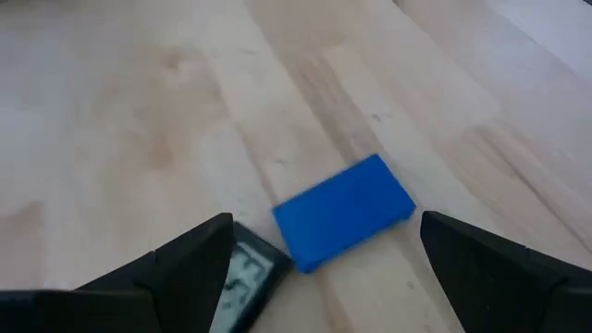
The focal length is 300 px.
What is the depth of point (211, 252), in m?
0.09
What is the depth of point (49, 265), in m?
0.17
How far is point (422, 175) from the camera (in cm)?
15.8
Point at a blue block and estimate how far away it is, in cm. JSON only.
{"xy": [358, 203], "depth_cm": 14.4}
